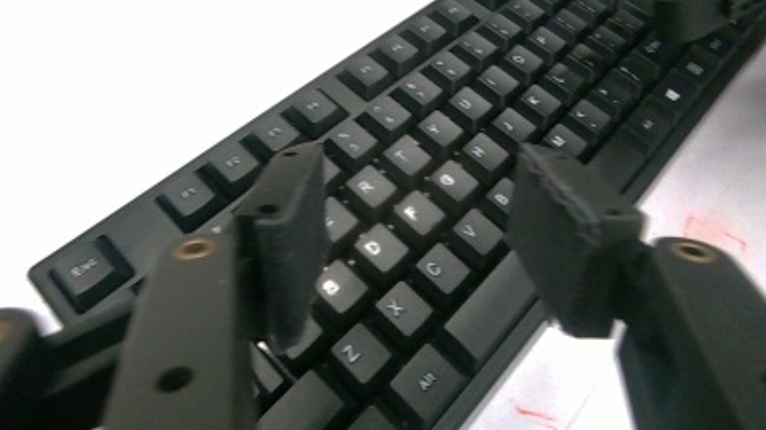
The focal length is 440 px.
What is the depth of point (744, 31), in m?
0.215
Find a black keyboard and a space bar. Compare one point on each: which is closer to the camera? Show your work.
Black keyboard: at (529, 61), depth ~ 19.0 cm
Space bar: at (477, 328), depth ~ 13.6 cm
Depths: 13.6 < 19.0
Answer: space bar
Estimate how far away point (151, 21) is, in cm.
21.5
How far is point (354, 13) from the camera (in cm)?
23.0
